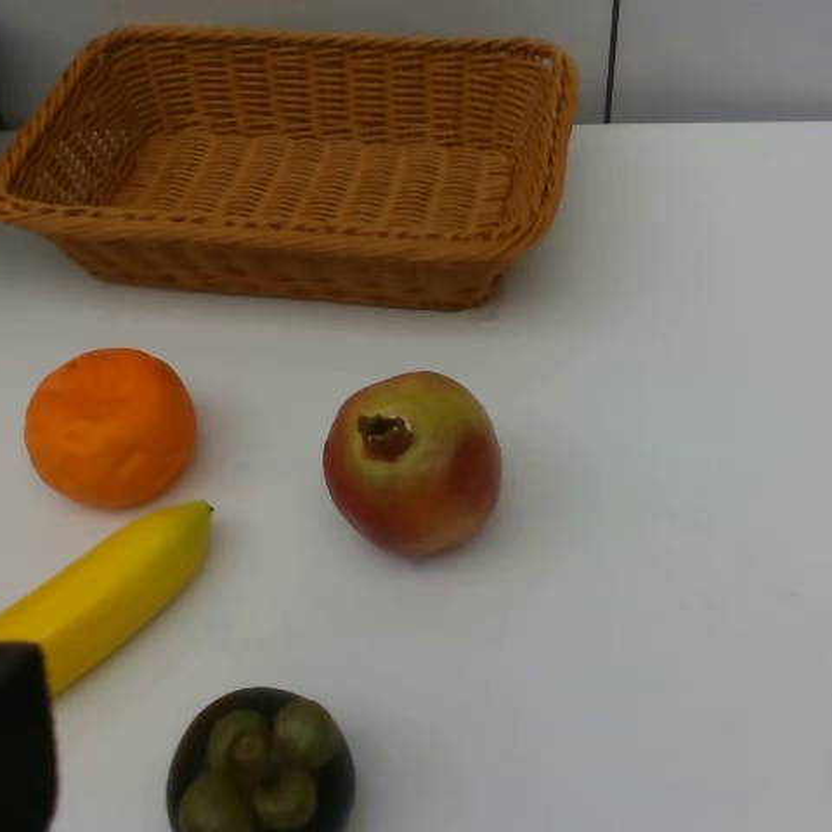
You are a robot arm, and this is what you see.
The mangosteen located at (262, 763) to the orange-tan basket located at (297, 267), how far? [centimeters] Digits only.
27.5
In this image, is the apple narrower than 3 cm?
No
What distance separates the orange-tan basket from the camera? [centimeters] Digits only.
53.5
